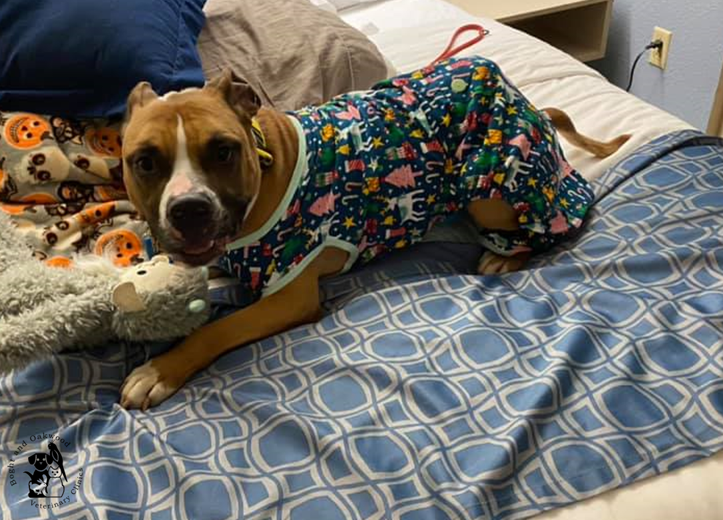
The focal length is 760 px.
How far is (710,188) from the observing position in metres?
1.52

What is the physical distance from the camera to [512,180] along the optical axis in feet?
4.54

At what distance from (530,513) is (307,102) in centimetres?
102

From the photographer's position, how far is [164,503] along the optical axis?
37.4 inches

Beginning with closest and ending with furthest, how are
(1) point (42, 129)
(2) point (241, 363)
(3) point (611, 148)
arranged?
(2) point (241, 363) < (1) point (42, 129) < (3) point (611, 148)

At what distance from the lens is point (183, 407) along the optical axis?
3.59ft

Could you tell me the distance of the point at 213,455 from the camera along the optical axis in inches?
39.9

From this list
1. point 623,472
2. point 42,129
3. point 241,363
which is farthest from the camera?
point 42,129

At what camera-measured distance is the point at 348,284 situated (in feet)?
4.49

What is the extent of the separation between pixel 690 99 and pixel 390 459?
6.97ft

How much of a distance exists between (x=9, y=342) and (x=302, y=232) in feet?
1.58

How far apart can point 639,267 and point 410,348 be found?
18.2 inches

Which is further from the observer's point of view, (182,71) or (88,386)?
(182,71)

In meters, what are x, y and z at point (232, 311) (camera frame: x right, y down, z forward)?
(-0.22, 0.09, 1.30)

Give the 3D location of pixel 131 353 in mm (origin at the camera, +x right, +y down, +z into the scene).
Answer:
(-363, 147, 1193)

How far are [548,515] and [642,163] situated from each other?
2.96 feet

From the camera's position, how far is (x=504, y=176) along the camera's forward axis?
54.4 inches

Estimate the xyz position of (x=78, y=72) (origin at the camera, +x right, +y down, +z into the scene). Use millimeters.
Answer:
(-528, -349, 1412)

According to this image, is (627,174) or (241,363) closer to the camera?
(241,363)

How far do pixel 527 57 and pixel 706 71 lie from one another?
2.74 feet

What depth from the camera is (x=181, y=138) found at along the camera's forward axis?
1097 millimetres

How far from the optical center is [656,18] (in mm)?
2676

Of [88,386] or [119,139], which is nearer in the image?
[88,386]
